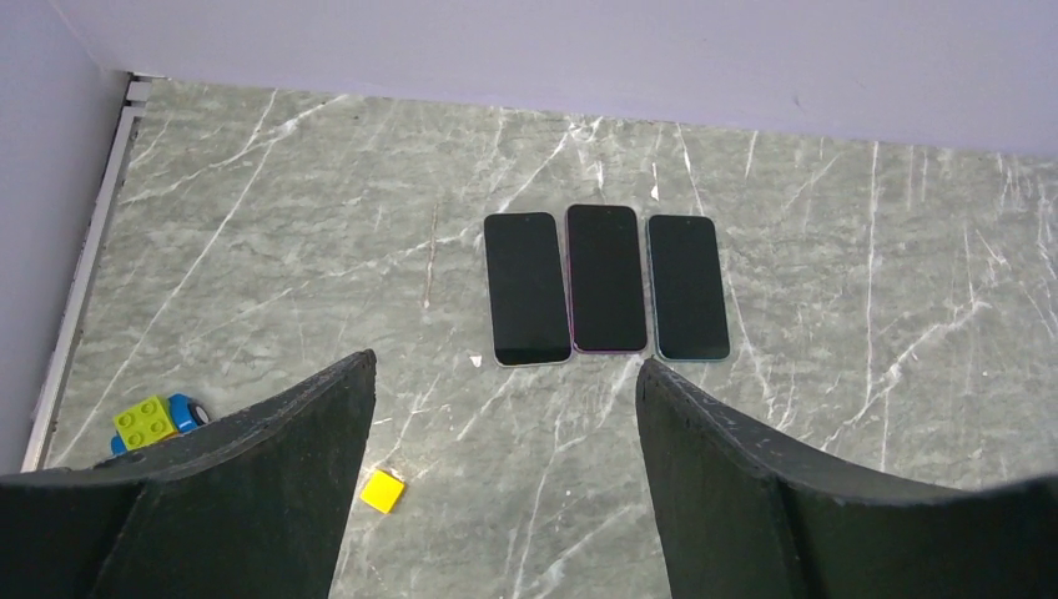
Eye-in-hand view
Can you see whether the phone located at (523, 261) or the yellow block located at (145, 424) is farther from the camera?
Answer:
The phone.
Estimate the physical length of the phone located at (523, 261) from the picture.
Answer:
14cm.
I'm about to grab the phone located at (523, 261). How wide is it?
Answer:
7cm.
